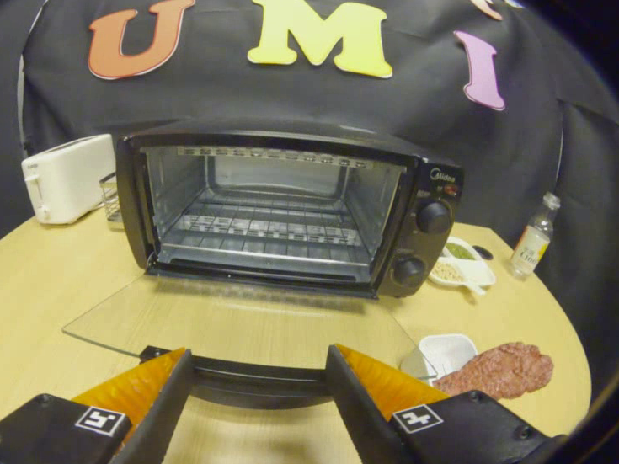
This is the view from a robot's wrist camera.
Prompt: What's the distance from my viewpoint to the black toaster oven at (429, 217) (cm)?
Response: 24.9

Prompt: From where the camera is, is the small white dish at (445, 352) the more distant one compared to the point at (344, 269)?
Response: No

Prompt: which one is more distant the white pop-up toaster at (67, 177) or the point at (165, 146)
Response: white pop-up toaster at (67, 177)

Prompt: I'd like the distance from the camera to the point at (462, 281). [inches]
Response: 14.7

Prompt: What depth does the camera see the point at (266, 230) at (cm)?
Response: 39.4

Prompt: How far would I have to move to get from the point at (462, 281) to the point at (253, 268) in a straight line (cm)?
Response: 32.2

